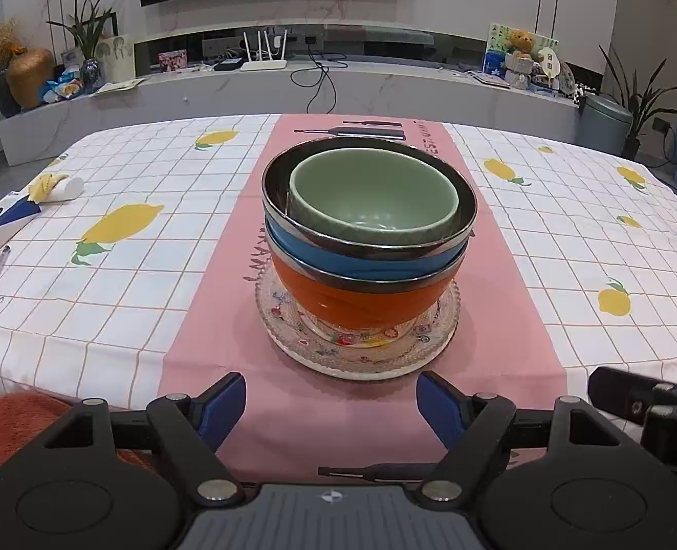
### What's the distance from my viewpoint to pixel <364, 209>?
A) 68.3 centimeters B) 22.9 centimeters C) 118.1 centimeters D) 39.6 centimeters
B

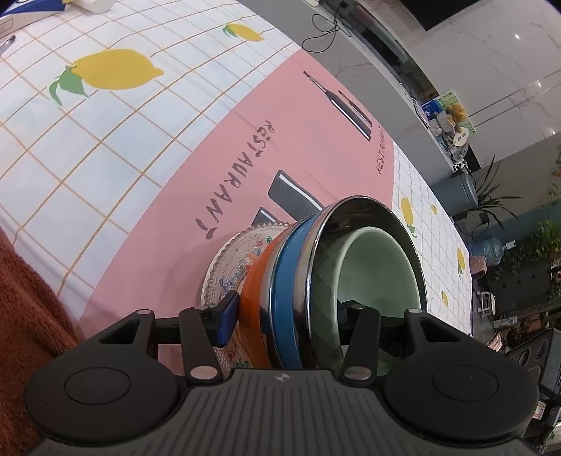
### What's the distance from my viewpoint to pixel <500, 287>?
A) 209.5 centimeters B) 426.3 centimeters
A

